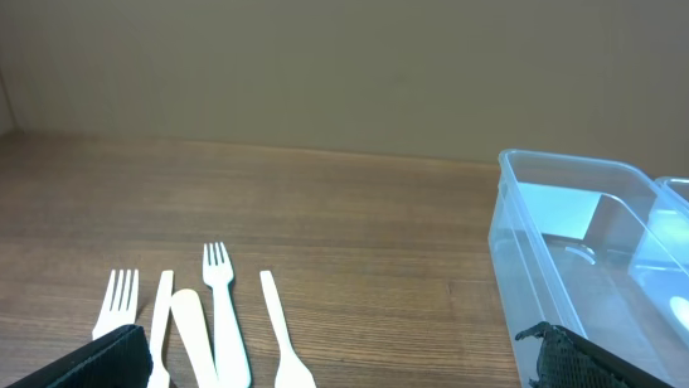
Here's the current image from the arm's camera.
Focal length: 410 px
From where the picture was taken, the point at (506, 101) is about 57 cm away.
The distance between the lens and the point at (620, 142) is 59 cm.
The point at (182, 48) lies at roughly 56 cm from the camera.
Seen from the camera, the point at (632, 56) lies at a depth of 53 cm.
